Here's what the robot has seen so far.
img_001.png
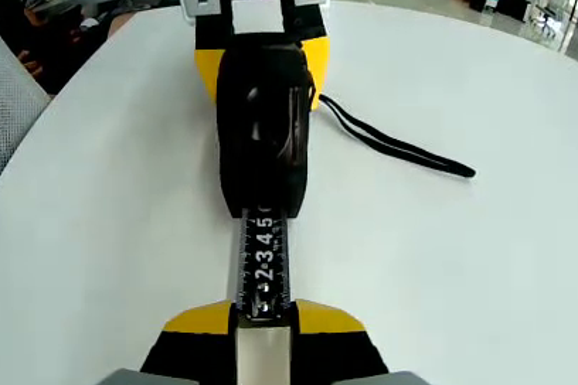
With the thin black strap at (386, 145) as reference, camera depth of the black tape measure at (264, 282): closer.
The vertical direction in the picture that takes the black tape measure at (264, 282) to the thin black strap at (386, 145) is up.
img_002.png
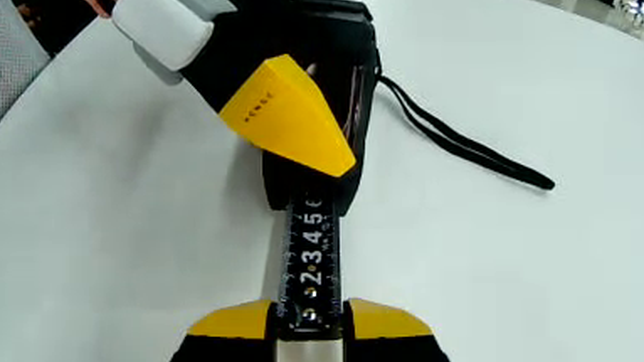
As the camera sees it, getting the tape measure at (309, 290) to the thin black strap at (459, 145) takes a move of 0.093 meters to the right, 0.048 meters up and 0.091 meters forward.
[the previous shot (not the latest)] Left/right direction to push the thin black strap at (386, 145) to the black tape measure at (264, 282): left.
